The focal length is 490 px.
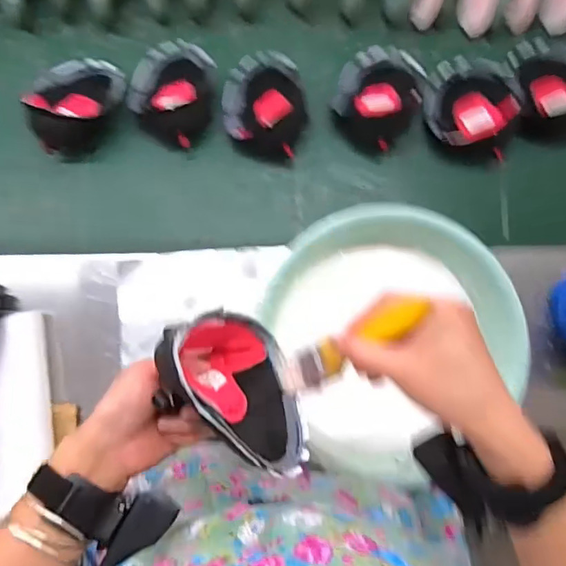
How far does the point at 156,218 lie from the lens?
0.76 m

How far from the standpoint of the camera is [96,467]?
0.36 m

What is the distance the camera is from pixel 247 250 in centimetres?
66.3

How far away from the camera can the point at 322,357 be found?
1.266 feet

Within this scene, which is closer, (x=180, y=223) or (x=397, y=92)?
(x=397, y=92)

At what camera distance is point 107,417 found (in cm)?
36.0

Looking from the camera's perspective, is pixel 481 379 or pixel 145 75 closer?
pixel 481 379

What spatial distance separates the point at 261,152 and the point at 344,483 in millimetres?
450

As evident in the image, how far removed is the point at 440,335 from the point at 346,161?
0.44 meters

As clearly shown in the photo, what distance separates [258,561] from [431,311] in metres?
0.18

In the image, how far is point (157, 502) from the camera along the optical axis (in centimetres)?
37.2

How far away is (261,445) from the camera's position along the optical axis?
1.219 feet

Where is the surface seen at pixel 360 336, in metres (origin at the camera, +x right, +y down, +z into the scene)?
(0.054, 0.037, 0.340)

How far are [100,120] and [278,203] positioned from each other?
27.3cm

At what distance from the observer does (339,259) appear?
634 mm

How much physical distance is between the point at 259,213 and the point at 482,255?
32.5cm

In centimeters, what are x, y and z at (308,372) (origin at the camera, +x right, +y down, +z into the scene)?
(2.1, 7.3, 40.0)

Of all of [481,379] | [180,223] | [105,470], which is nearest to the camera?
[481,379]

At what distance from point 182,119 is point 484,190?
0.44 m

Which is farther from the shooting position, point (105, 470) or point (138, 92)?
point (138, 92)

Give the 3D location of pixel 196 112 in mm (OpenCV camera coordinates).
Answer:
(-123, -242, 696)

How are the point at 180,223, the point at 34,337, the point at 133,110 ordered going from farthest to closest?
the point at 180,223, the point at 133,110, the point at 34,337

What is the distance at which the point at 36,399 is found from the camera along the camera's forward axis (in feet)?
1.98
